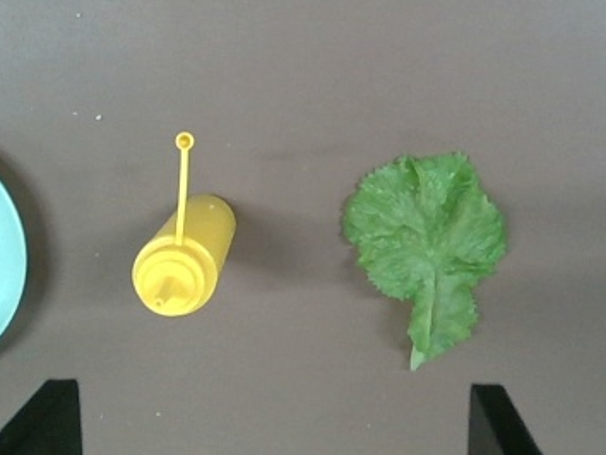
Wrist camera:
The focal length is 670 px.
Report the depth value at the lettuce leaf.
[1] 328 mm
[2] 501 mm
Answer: [2]
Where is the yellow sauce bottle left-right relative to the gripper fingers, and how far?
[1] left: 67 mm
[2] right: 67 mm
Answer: [1]
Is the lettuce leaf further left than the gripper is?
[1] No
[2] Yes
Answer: [1]
